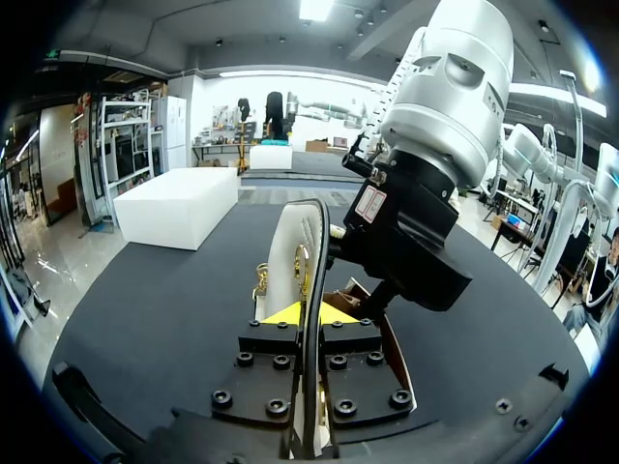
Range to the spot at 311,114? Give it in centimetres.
243 centimetres
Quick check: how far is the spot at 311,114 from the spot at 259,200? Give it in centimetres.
214 centimetres
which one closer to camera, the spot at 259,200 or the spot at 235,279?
the spot at 235,279
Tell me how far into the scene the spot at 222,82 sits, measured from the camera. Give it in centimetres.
423 centimetres
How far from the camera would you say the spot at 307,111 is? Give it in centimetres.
239 centimetres
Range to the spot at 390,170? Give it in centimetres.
14 centimetres
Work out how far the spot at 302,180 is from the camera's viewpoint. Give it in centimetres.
127 centimetres
